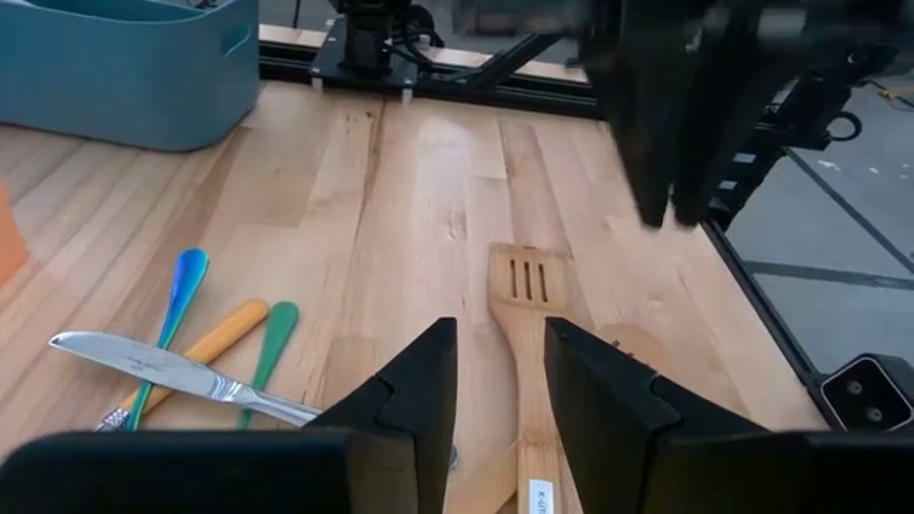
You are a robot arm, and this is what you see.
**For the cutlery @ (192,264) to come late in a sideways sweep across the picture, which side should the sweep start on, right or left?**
right

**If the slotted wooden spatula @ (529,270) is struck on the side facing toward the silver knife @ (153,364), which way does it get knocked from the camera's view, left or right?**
right

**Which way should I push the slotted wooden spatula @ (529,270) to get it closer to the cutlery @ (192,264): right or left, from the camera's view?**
left

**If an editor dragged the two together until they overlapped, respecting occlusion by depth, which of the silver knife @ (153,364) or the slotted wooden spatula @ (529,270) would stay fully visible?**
the silver knife

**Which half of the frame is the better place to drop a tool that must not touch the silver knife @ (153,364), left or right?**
right

